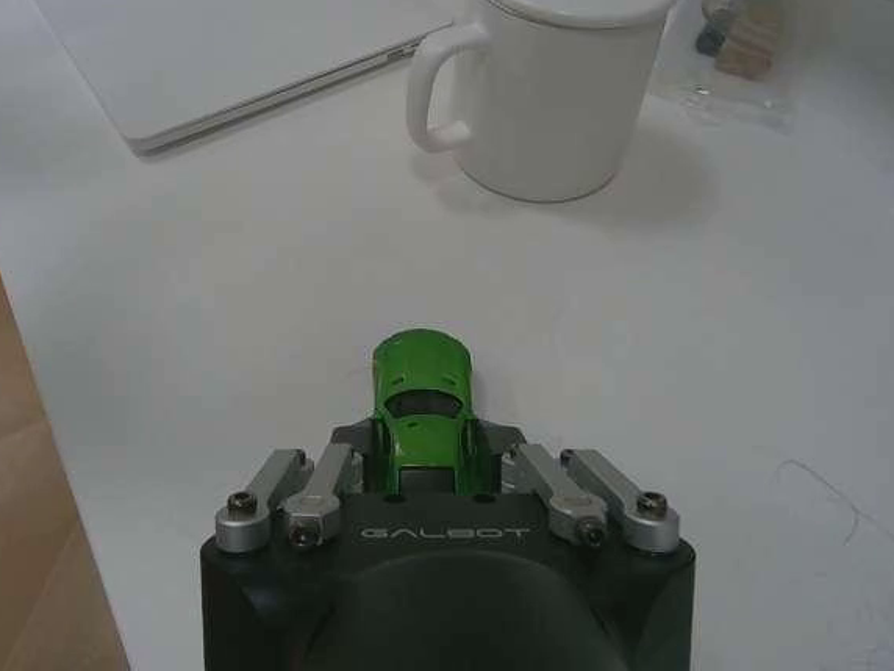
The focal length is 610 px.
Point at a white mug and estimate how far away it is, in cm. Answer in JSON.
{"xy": [555, 52], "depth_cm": 24.2}
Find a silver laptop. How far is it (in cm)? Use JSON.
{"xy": [194, 25], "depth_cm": 37.8}
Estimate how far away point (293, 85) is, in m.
0.345
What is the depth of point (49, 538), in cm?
95.4
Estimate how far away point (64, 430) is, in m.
0.231
